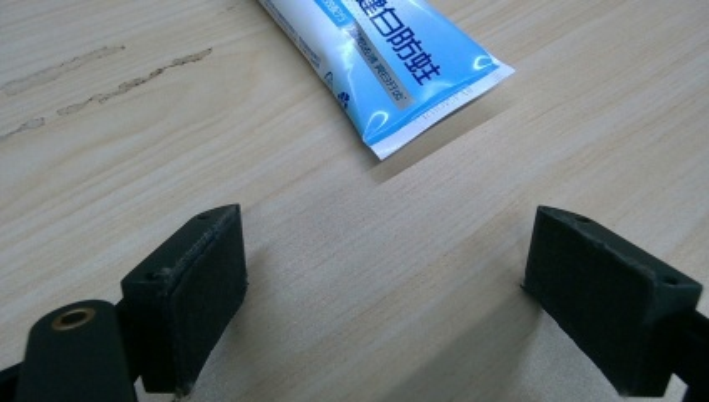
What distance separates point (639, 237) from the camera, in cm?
Approximately 11 cm
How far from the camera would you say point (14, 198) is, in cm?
Approximately 12 cm
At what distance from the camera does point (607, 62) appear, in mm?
Approximately 148 mm
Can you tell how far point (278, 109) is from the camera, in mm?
Approximately 136 mm
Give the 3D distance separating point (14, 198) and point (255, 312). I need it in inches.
Approximately 4 in
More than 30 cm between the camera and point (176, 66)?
No
